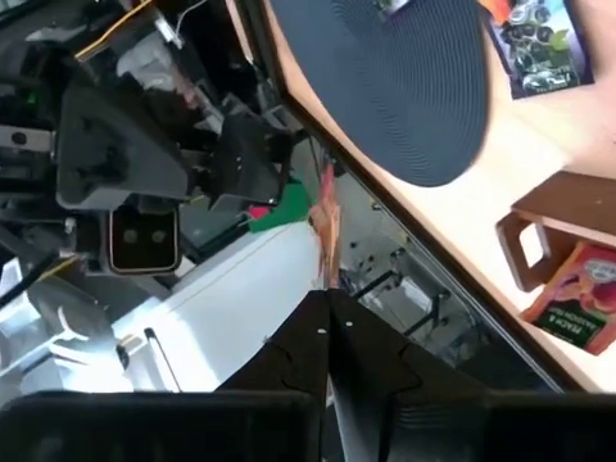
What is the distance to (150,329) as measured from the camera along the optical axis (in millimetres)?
3856

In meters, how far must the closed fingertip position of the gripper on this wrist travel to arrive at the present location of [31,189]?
0.180

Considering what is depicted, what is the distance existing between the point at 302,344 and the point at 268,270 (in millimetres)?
4136

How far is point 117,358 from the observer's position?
3.609 m

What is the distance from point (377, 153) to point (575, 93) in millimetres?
320

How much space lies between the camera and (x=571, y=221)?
27.4 cm

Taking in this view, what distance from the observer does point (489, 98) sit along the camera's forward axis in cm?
32.5

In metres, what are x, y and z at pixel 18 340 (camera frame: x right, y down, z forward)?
(-2.387, 0.905, 3.288)

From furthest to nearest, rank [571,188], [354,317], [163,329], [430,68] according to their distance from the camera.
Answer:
[163,329], [430,68], [571,188], [354,317]

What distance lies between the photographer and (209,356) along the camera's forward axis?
381.9 centimetres

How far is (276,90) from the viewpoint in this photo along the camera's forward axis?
0.750 metres

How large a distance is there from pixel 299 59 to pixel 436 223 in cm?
30.4

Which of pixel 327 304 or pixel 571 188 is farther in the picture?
pixel 571 188

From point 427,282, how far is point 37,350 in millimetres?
3318

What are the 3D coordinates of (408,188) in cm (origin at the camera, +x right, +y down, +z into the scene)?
(13.3, -5.7, 55.8)

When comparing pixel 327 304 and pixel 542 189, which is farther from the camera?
pixel 542 189

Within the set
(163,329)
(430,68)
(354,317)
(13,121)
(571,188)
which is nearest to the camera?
(354,317)

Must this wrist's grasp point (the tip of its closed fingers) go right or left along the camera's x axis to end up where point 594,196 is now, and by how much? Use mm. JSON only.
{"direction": "right", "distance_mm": 183}

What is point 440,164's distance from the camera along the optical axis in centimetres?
44.4

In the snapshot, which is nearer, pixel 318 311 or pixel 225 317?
pixel 318 311

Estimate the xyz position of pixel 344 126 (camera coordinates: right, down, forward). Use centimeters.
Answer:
(5.3, -15.3, 61.5)

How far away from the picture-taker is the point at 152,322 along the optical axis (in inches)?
152.68

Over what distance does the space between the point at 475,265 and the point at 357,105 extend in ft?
0.814

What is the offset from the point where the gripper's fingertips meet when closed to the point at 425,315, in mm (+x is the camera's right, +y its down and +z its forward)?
(1031, 728, 3614)

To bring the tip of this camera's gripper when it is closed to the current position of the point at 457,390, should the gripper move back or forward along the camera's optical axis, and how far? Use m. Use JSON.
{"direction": "back", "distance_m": 0.052}

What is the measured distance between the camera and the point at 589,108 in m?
0.258

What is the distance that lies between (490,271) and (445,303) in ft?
10.490
